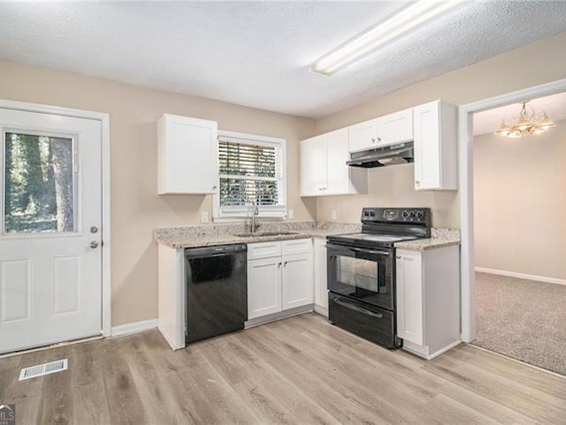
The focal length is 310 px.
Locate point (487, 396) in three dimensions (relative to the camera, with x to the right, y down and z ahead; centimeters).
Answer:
(135, 122, 208)

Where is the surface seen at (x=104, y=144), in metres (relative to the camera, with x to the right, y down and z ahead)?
(-1.76, -0.67, 2.96)

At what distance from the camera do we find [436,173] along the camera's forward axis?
281cm

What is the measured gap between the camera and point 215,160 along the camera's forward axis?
335cm

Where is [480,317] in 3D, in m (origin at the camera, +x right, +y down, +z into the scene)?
(2.19, 1.17, 3.49)

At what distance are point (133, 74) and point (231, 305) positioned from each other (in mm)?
2422

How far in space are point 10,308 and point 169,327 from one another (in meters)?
1.34

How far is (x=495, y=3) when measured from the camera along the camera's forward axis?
2025 millimetres

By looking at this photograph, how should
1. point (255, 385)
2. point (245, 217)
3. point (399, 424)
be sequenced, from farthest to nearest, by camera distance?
point (245, 217)
point (255, 385)
point (399, 424)

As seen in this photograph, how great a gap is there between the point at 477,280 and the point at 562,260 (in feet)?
3.97

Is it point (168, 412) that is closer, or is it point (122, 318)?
point (168, 412)

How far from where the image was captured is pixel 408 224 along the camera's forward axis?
3288 millimetres

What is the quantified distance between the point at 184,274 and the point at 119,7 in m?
2.05

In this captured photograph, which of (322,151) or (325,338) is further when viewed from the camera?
(322,151)

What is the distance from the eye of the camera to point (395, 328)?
8.96ft

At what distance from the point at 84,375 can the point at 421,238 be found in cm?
311

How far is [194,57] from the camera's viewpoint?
8.52 feet

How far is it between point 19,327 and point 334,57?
358 cm

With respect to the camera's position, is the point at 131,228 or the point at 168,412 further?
the point at 131,228

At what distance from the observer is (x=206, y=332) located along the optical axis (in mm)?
2873

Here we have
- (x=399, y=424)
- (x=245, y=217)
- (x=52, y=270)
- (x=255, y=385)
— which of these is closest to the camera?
(x=399, y=424)

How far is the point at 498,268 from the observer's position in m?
5.71

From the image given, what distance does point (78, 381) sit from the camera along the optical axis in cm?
220
